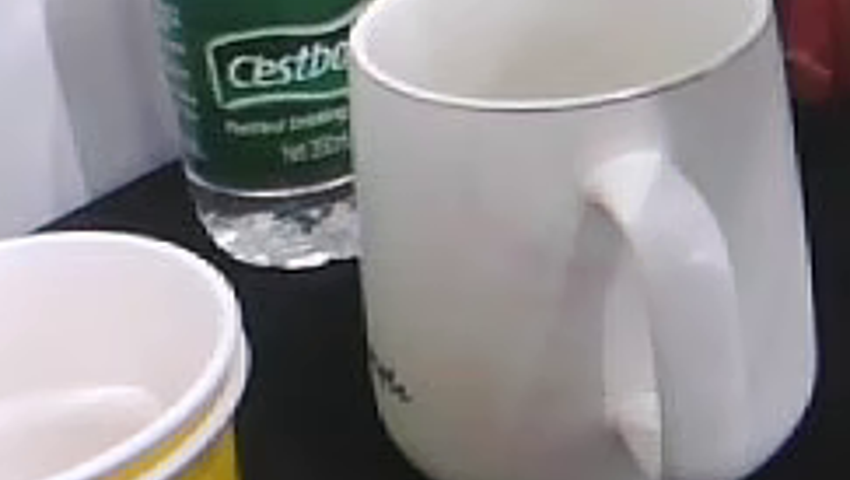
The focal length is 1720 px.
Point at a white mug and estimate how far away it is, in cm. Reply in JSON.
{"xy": [575, 159], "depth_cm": 27.5}
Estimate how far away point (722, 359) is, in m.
0.271
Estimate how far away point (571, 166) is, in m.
0.275
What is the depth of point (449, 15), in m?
0.322
